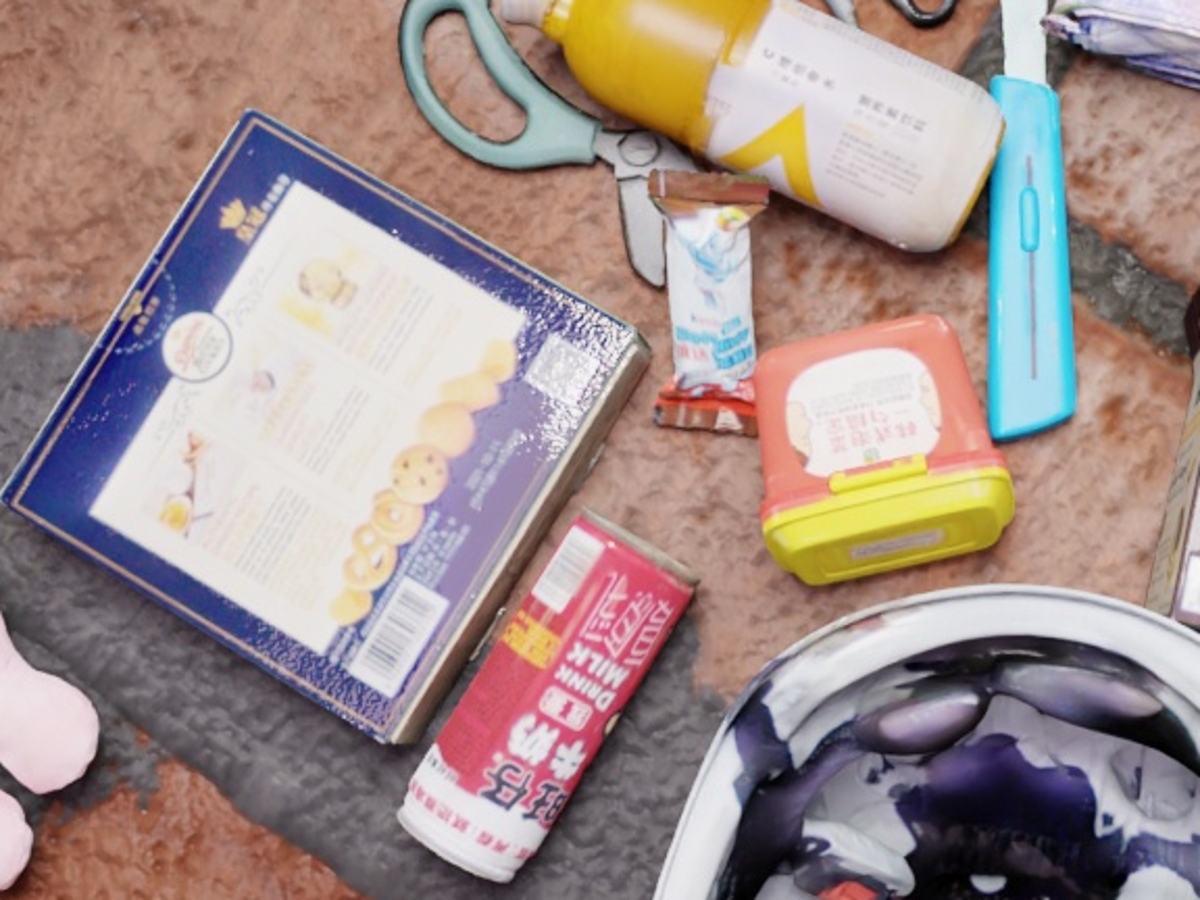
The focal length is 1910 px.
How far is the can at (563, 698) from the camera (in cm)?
71.0
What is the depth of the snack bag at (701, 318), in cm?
72.2
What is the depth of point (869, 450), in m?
0.663
